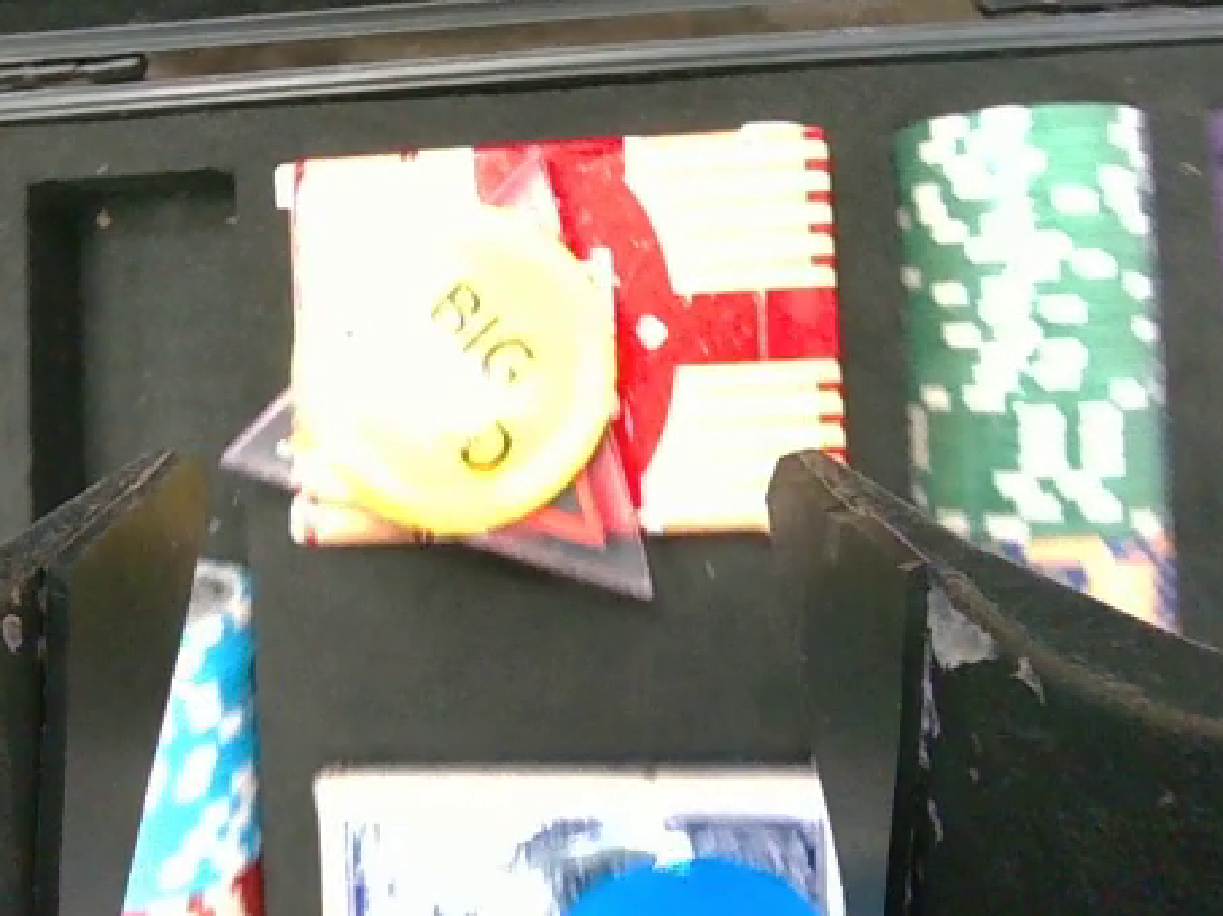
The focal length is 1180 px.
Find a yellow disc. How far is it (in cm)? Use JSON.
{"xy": [461, 373], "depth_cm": 18.2}
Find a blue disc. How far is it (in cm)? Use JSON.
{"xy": [707, 914], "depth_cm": 17.7}
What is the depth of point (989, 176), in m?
0.182
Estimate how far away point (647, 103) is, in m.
0.202
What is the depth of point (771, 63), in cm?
19.9
